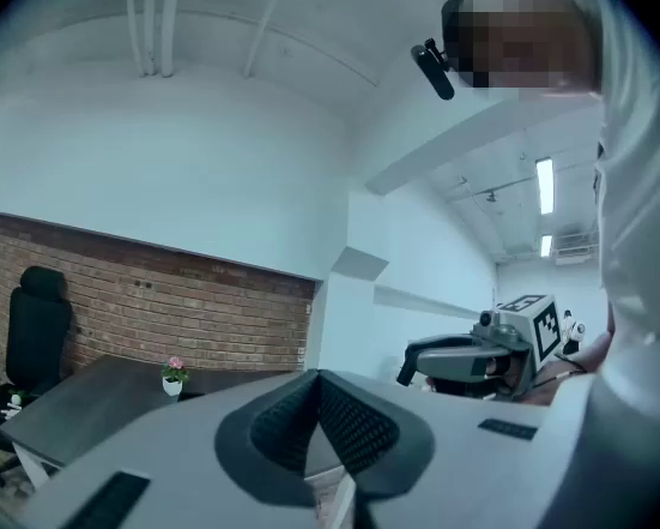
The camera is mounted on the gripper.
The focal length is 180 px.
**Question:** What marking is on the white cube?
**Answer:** Black-and-white square marker patterns

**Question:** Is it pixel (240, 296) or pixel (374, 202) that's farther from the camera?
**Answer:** Pixel (374, 202)

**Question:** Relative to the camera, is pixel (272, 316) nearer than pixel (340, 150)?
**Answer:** Yep

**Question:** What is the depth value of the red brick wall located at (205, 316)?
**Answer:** Approx. 0.90 m

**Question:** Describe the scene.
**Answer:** A gripper's dark jaws are in the foreground of a room with white walls and a section of brick. A dark desk with a small potted flower and a black chair are on the left. On the right, a person in a white top is by a second gripper device that carries a marker cube.

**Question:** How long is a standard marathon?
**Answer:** A standard marathon is about 42.2 kilometres long.

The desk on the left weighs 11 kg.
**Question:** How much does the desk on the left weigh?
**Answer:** 11 kg

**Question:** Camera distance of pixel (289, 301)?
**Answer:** Approx. 1.21 m

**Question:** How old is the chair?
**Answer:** Can't tell from the photo.

